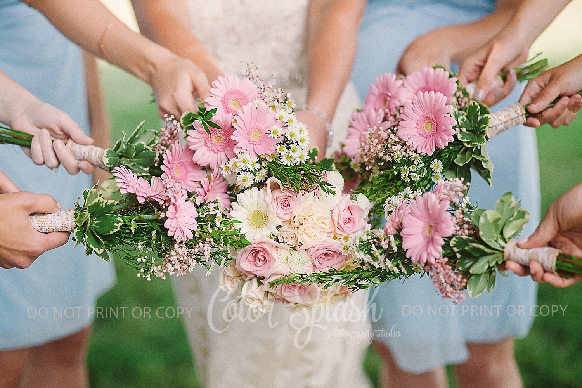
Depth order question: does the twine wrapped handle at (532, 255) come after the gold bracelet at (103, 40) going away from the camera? no
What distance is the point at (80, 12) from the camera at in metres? In camera coordinates, the point at (80, 12) has a depth of 1.23 meters.
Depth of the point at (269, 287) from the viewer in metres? Along the camera's viewing axis, the point at (269, 287) is 0.97 meters out.
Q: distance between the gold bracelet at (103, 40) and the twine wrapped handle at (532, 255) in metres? The segment joining the gold bracelet at (103, 40) and the twine wrapped handle at (532, 255) has a length of 0.75 meters.
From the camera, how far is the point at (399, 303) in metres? The picture puts the point at (399, 303) at a depth of 1.48 meters.
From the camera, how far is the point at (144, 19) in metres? The distance between the camera and the point at (144, 19) comes out to 1.36 meters.
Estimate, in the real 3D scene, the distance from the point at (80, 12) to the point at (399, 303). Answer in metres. Measured point to point, the point at (80, 12) and the point at (399, 303) are 0.79 meters apart.
